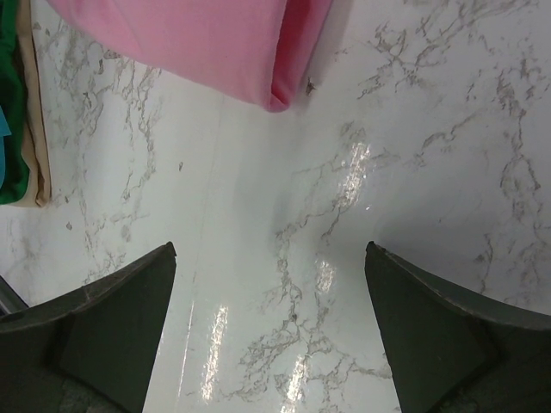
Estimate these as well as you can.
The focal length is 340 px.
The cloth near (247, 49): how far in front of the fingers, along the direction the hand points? 0.061 m
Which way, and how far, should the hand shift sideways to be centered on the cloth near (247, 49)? 0.009 m left
